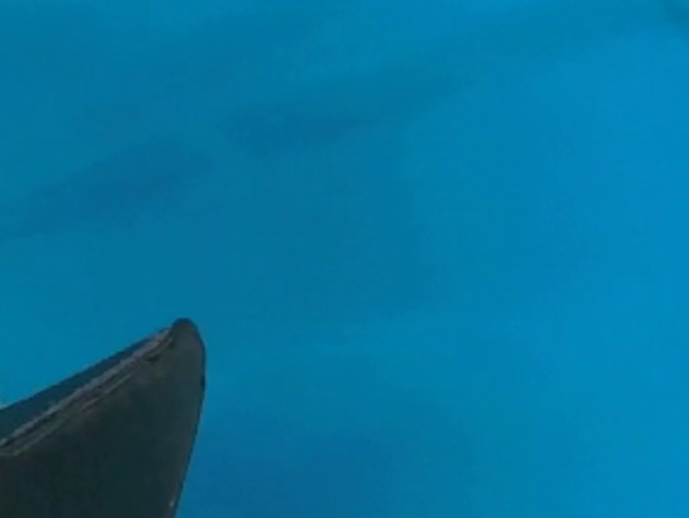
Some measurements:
further back: the point at (639, 367) or the point at (326, 499)	The point at (639, 367)
range to the point at (249, 422)	31.4 cm
Euclidean distance the point at (639, 367) to the point at (550, 18)	14.6 cm
measured distance the point at (136, 78) to the point at (225, 468)	12.7 cm
more distant of the point at (136, 78) / the point at (687, 343)	The point at (687, 343)
nearer of the point at (225, 468) and the point at (550, 18)	The point at (225, 468)
